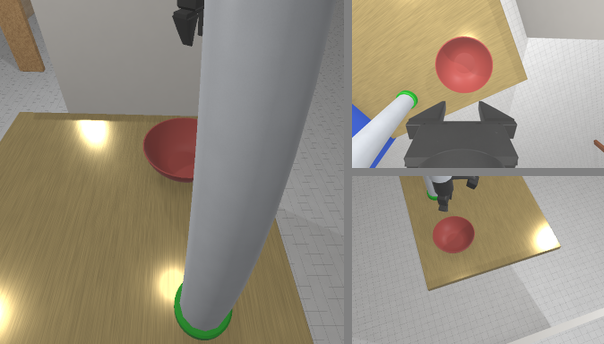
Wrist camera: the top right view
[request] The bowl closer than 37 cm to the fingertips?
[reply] yes
